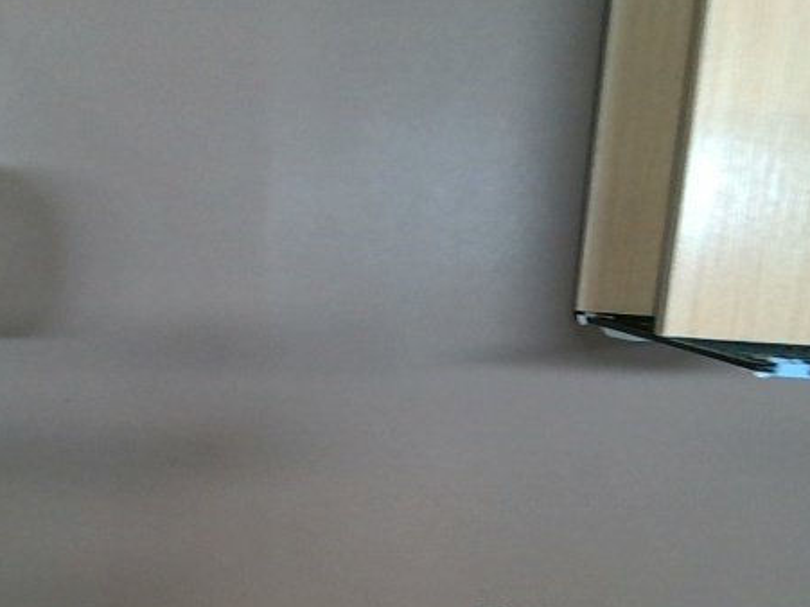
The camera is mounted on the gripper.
Operator: Considering only vertical motion in the image, which direction moves the gripper away from the box at <740, 133>?
[1] up
[2] down
Robot: 2
Operator: is the robot hand on the right or left of the box at <740, 133> in this shot?
[1] left
[2] right
Robot: 1
